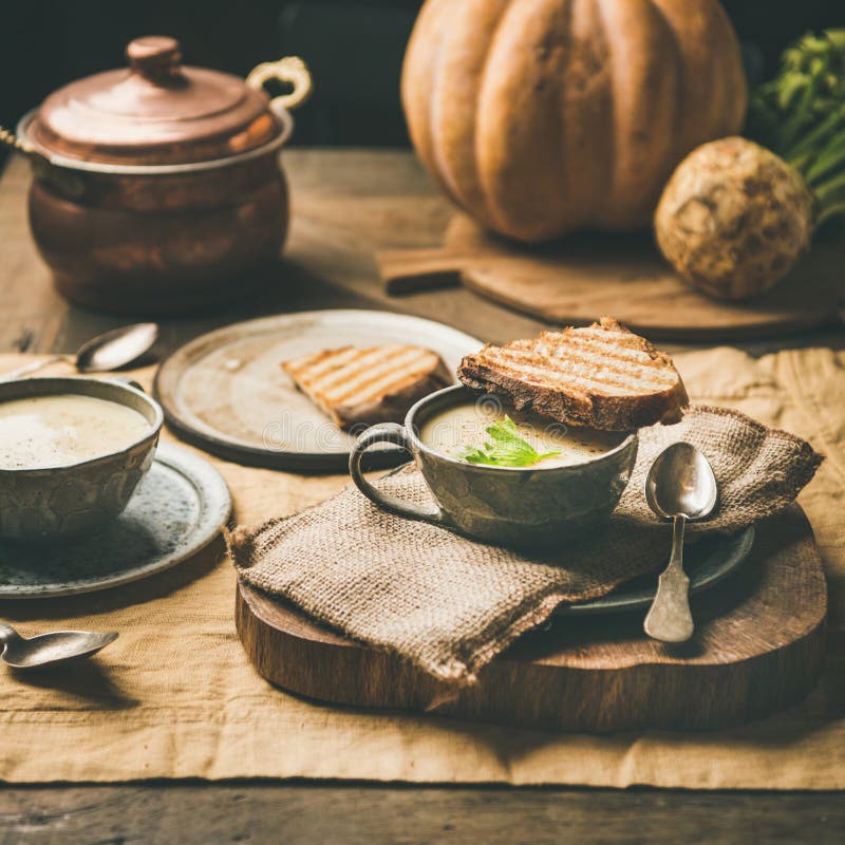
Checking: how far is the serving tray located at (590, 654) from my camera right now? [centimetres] 88.2
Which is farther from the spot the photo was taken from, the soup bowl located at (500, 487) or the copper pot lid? copper pot lid
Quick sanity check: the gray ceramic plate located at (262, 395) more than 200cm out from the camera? no
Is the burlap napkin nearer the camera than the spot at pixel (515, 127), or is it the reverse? burlap napkin
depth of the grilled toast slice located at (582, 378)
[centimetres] 95.2
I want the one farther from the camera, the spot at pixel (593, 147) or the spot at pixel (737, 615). spot at pixel (593, 147)
